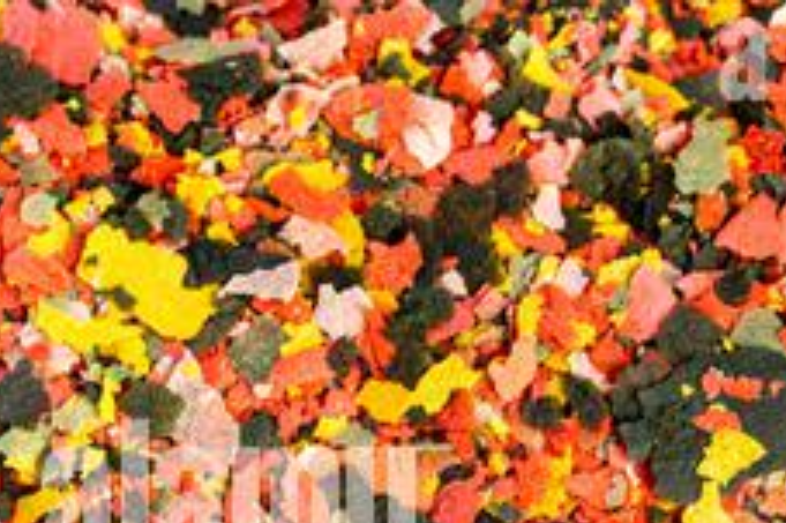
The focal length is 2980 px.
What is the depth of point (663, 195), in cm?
23.4
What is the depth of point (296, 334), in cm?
23.0
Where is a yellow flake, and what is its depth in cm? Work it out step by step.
Location: (147, 282)
Endpoints: (88, 237), (202, 323)
Size in pixels = sqrt((202 - 88)^2 + (323 - 237)^2) = 143 px
Physical size: about 1.1 cm
Distance = focal length * physical size / size in pixels = 2980 * 1.1 / 143 = 22.9 cm
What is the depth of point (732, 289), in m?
0.232
